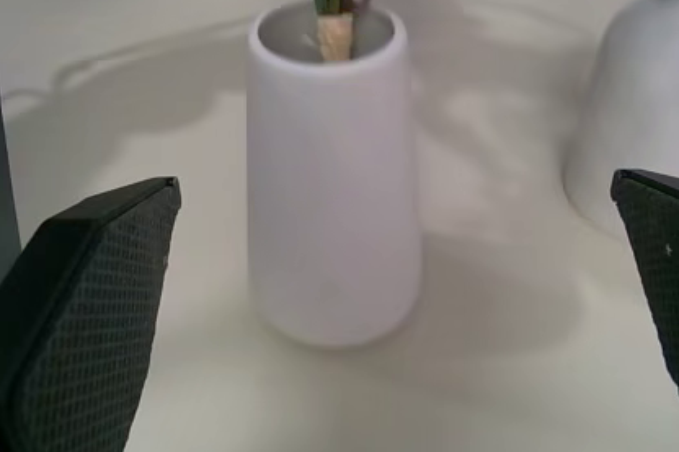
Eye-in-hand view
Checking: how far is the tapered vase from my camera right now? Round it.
23 cm
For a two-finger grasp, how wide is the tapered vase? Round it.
7 cm
